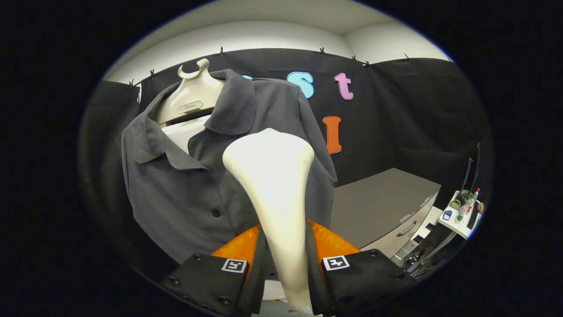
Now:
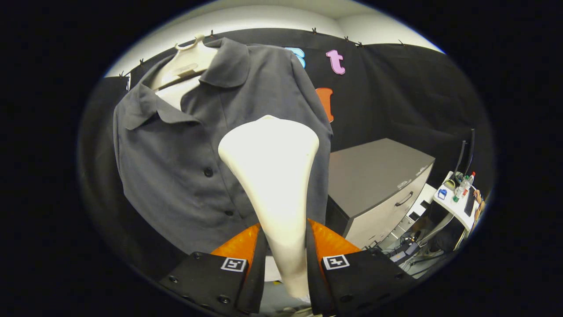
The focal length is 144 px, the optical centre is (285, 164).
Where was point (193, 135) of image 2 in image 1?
[201, 180]
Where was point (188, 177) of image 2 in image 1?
[197, 214]
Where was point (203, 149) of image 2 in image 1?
[211, 192]
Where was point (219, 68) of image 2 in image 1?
[224, 112]
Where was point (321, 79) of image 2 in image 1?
[329, 107]
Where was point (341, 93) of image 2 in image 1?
[349, 121]
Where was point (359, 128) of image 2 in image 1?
[367, 155]
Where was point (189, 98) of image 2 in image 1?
[196, 142]
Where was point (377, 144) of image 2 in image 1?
[383, 175]
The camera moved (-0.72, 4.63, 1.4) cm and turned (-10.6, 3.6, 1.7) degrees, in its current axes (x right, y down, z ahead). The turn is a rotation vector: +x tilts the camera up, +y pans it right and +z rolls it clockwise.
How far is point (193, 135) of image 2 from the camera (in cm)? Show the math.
Match in image 1: (201, 180)
Lens distortion: too large to triangulate
Depth ~ 19.1 cm
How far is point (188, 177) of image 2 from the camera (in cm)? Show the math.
Match in image 1: (197, 214)
Lens distortion: too large to triangulate
Depth ~ 21.0 cm
